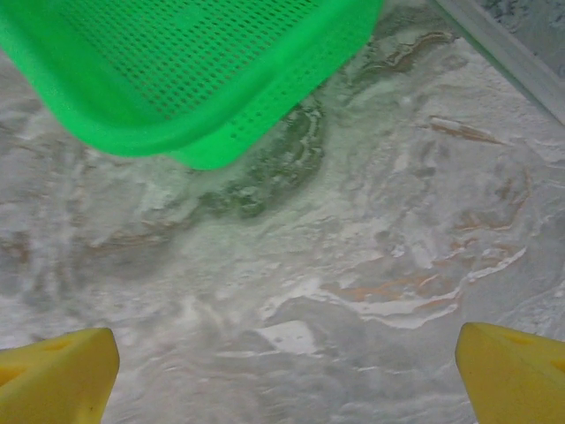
In this image, the depth of the spot at pixel column 130, row 218 is roughly 26.1 cm.
In this image, the depth of the spot at pixel column 357, row 393 is roughly 19.6 cm.
In this image, the depth of the spot at pixel column 433, row 210 is roughly 22.7 cm.
In this image, the depth of the spot at pixel column 231, row 221 is roughly 24.7 cm.
